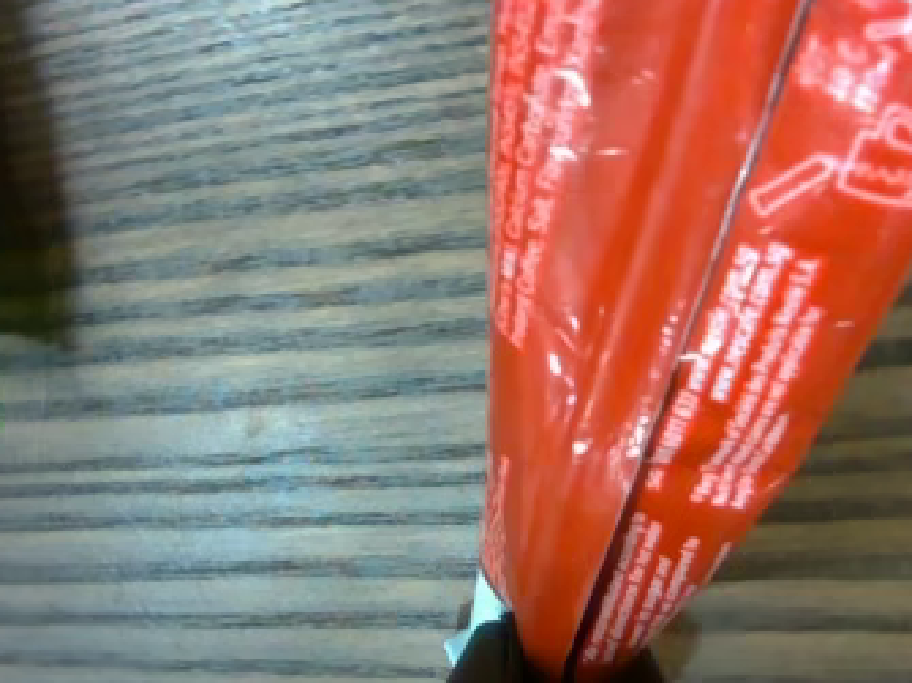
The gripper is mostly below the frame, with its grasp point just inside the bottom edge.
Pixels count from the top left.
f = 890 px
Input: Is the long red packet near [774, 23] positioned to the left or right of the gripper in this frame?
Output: right
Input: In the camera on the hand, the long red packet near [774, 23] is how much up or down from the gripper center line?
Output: up 6.6 centimeters
